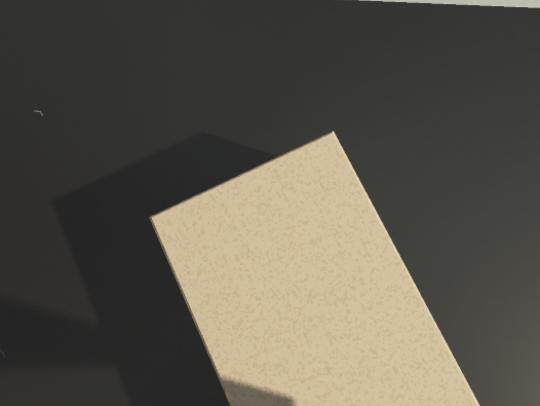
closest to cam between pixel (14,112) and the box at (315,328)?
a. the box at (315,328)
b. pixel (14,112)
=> a
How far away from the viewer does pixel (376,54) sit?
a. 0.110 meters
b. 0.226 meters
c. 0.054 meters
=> b
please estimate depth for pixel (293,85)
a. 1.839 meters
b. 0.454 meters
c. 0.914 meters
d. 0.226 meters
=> d
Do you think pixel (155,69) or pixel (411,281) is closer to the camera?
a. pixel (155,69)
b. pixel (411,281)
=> b
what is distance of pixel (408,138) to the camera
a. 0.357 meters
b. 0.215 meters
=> b
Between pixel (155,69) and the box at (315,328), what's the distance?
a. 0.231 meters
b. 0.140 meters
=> b
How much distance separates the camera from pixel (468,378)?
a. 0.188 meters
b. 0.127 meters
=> a
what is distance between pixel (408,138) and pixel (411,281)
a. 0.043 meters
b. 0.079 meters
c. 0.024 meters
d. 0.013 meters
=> b
